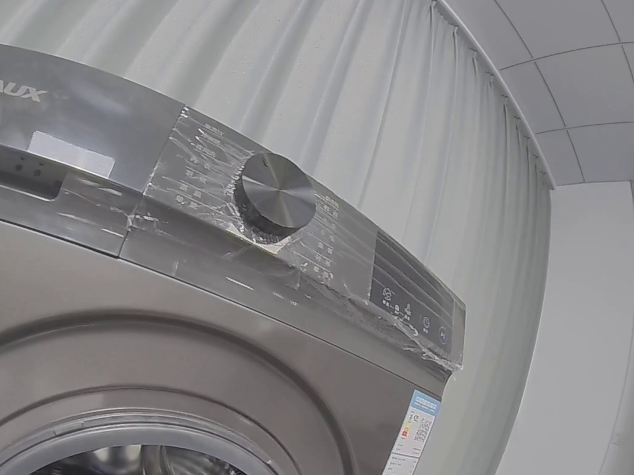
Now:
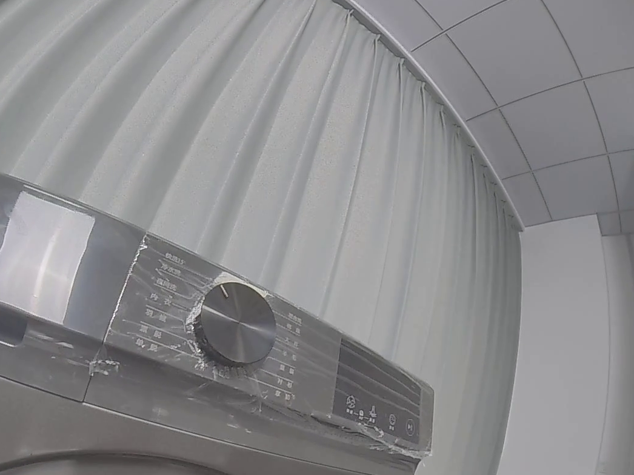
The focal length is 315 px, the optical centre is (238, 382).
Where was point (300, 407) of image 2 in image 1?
[338, 287]
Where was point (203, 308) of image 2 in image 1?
[242, 176]
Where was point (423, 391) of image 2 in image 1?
[455, 303]
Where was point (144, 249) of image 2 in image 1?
[184, 118]
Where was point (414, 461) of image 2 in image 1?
[445, 372]
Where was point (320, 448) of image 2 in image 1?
[356, 338]
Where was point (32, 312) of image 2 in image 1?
[71, 164]
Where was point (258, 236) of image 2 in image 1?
hidden
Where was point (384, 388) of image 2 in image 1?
[419, 290]
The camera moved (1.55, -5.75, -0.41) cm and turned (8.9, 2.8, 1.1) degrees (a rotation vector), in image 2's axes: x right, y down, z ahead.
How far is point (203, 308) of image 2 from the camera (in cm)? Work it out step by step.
In image 1: (242, 176)
Lens distortion: too large to triangulate
Estimated depth ≈ 20.3 cm
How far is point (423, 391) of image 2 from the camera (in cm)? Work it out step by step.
In image 1: (455, 303)
Lens distortion: too large to triangulate
Estimated depth ≈ 35.1 cm
